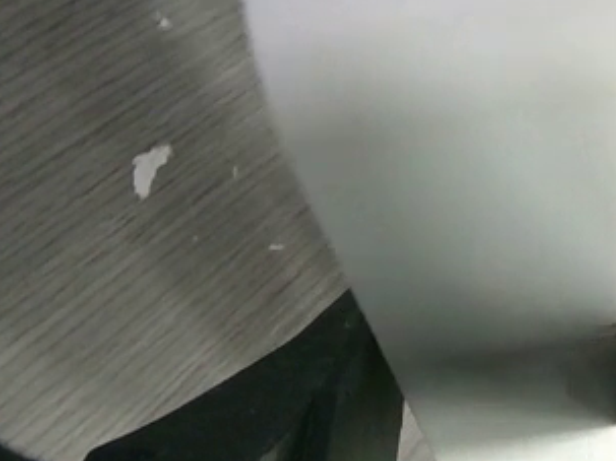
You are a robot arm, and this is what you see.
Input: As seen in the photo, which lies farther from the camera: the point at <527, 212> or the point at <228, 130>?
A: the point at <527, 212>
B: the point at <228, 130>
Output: B
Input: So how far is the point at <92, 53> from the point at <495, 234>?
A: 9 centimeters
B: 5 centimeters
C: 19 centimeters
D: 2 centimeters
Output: A
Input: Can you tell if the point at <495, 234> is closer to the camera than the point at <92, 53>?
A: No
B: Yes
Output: B
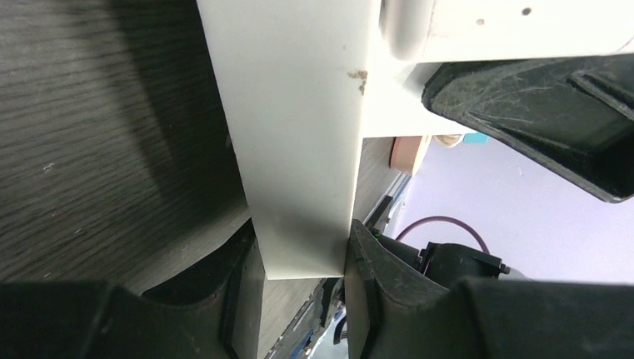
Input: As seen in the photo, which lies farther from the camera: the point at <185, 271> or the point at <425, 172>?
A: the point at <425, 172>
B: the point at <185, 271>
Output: A
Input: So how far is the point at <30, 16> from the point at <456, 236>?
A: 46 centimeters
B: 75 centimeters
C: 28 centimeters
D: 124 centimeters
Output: B
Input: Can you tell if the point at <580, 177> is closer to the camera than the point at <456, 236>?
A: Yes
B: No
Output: A
